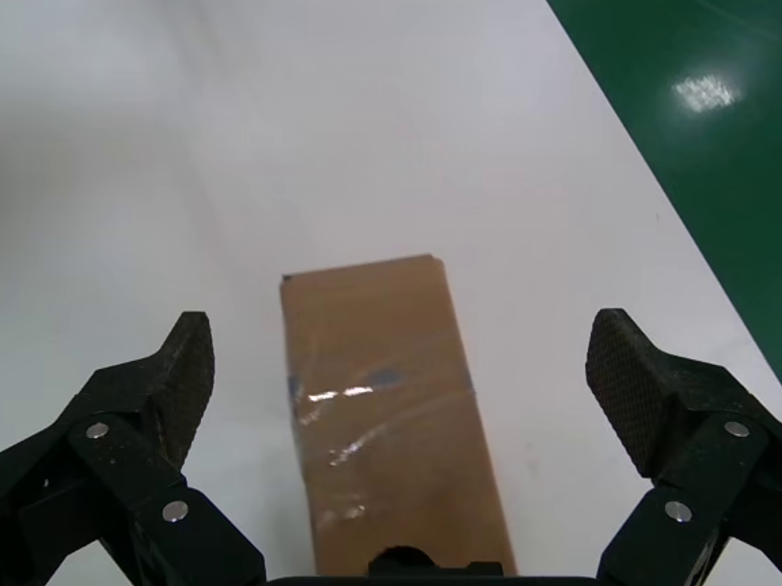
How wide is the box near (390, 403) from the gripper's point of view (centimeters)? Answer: Around 5.1 centimeters, I'd say.
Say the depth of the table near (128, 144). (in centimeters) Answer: Estimated at 50.3 centimeters.
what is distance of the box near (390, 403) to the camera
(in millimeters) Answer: Looks like 166 millimeters.
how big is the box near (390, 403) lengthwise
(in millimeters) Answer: Around 81 millimeters, longest side.
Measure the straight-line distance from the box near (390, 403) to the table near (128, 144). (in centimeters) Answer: I get 42.8 centimeters.
